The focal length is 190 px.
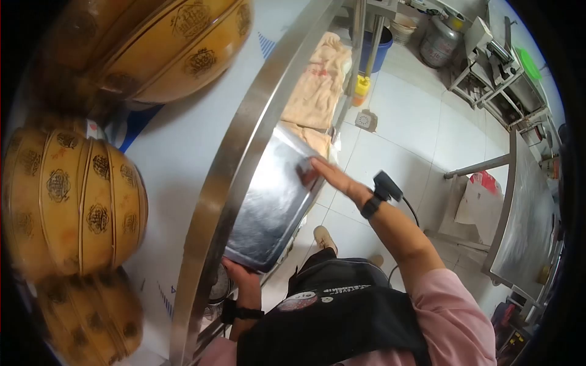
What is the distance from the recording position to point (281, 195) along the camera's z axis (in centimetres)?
45.6

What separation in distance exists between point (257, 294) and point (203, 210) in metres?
0.291

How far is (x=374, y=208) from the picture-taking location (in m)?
0.328

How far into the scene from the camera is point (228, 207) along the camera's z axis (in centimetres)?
19.7

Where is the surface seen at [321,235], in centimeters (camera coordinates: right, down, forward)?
(22.0, 30.2, 116.0)

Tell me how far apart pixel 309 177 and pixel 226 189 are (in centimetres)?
32.4

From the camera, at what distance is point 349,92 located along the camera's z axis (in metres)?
0.986

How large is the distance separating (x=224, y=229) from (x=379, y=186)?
294 mm

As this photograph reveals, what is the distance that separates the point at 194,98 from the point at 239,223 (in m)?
0.299

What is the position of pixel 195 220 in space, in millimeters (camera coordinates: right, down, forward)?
(-101, 36, 188)

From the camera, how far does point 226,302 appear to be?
39.5 cm

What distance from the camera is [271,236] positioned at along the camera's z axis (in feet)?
1.497

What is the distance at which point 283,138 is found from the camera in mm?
459

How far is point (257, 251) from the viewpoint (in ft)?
1.458

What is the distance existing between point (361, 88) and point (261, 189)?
0.973 meters

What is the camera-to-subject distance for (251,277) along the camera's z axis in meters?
0.392

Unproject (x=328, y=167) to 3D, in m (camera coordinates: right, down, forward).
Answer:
(0.087, -0.042, 0.385)
